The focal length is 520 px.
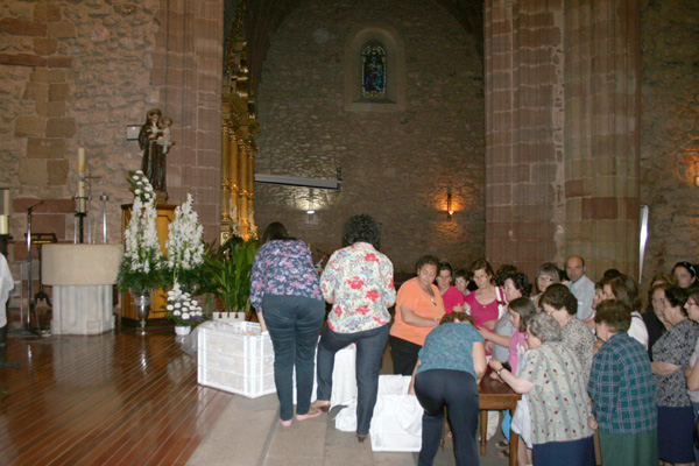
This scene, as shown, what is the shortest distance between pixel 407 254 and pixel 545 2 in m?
8.92

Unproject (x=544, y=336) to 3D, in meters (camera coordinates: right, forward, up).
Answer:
(1.09, 2.94, -0.58)

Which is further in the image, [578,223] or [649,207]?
[649,207]

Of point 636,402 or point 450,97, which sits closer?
point 636,402

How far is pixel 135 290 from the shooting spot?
6090mm

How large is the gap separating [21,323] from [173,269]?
2.28 m

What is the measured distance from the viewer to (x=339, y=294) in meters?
3.26

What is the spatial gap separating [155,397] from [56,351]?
207 centimetres

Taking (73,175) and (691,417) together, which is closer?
(691,417)

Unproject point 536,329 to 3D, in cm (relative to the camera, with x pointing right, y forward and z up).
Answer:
(105, 294, -54)

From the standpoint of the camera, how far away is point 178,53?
782 centimetres

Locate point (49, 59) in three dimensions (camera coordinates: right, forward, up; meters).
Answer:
(-4.39, 7.67, 2.53)

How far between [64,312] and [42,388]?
2.33 m

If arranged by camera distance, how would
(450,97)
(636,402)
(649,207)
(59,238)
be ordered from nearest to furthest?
1. (636,402)
2. (59,238)
3. (649,207)
4. (450,97)

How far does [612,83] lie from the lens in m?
7.92

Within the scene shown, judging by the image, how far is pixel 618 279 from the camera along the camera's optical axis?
12.6 feet

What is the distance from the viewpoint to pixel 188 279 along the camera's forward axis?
20.0 feet

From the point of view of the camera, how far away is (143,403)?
143 inches

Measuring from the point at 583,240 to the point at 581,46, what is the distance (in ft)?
10.0

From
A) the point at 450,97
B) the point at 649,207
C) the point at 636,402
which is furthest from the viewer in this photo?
the point at 450,97

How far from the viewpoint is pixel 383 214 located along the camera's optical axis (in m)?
16.2

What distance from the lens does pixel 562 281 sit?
5.54 m

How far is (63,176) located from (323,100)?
32.0 feet
